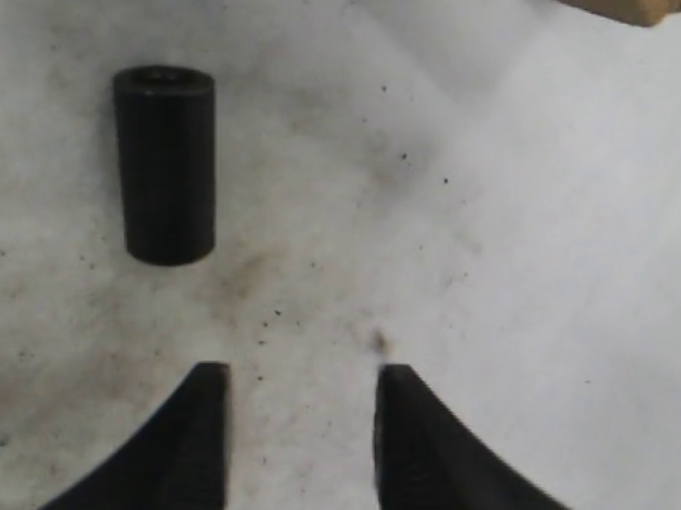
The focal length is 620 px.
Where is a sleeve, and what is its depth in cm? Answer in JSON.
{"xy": [162, 165], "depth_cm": 11.1}
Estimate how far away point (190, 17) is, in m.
0.118
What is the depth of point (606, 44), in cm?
18.1
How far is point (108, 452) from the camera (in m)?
0.083
